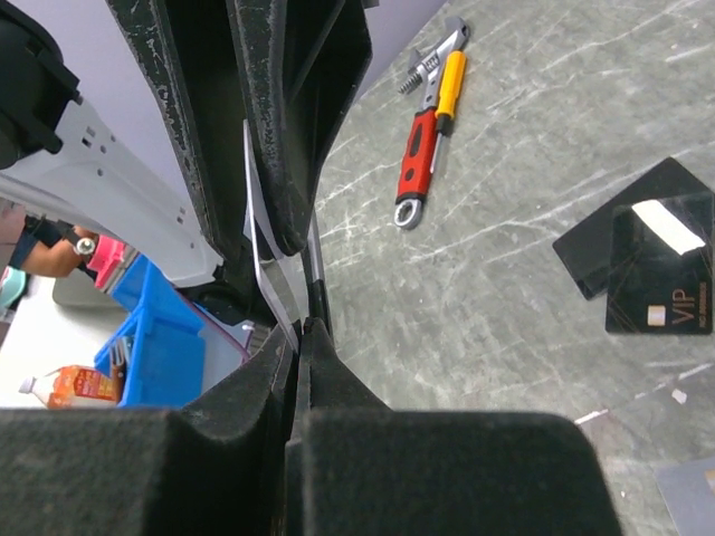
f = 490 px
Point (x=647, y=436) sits 27.5 centimetres from the camera.
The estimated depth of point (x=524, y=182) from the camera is 40.2 centimetres.
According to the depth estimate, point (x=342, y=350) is 50.0 centimetres from the camera.
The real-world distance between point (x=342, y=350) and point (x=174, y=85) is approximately 40.9 centimetres.
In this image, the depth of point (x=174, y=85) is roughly 11.3 centimetres.
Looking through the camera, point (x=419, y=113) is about 52.3 centimetres away.
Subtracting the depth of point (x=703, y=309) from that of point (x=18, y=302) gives 234.7 centimetres.
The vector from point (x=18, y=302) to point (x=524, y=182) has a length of 305.3 centimetres.
